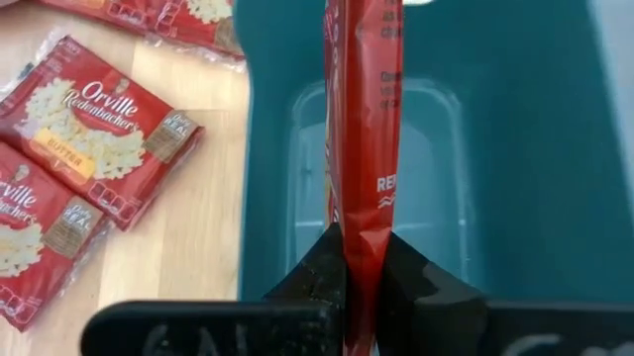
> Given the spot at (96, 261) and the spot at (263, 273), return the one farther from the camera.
the spot at (96, 261)
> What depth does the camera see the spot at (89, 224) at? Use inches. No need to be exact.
9 inches
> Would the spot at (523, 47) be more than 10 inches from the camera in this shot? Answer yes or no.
no
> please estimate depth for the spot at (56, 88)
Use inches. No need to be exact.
11 inches
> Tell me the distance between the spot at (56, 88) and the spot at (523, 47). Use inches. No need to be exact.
14 inches
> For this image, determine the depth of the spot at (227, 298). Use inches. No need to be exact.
9 inches
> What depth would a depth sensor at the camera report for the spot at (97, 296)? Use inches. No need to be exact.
10 inches
